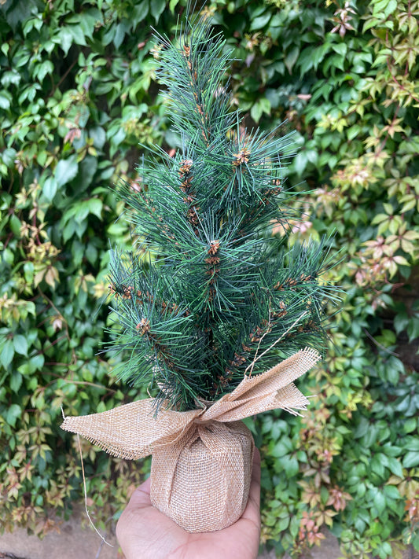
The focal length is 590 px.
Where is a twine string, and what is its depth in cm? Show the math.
Location: (86, 496)
Endpoints: (77, 433), (109, 546)
Size in the image = sqrt((109 - 77)**2 + (546 - 433)**2) = 117 px
Real size ~ 8.1 cm
Distance = focal length * real size / size in the image = 590 * 8.1 / 117 = 40.8 cm
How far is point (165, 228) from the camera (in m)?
0.432
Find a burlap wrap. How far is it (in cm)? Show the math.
Location: (198, 445)
Endpoints: (113, 454), (306, 400)
Size in the image = sqrt((306 - 113)**2 + (454 - 400)**2) = 200 px
Real size ~ 14.9 cm
Distance = focal length * real size / size in the image = 590 * 14.9 / 200 = 44.0 cm
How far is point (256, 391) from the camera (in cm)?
42.2
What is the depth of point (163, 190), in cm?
42.4
